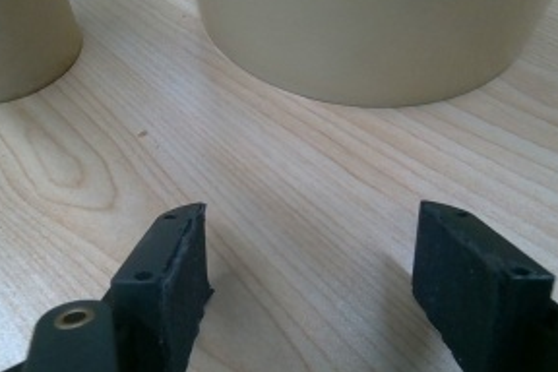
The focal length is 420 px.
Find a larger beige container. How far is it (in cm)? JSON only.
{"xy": [357, 37], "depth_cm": 11.9}
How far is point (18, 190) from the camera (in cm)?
12.3
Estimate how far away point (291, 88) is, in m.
0.142
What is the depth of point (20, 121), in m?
0.137
